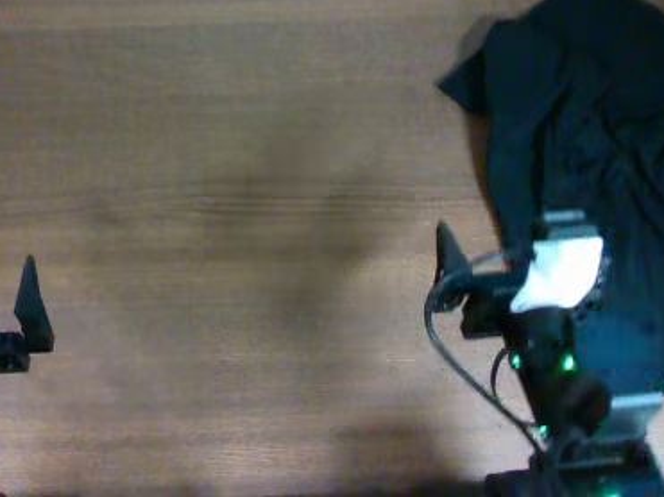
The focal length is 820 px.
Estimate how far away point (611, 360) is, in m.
0.552
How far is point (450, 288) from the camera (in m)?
0.671
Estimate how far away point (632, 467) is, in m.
0.585
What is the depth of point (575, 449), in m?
0.582
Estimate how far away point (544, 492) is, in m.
0.579
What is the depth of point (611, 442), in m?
0.576
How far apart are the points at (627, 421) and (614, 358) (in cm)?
4.1
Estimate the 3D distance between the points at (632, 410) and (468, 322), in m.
0.169
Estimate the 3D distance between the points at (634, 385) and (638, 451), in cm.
8.9
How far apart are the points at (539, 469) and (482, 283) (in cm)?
14.5
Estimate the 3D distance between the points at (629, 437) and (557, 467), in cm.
6.4
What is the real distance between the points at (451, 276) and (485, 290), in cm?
2.8
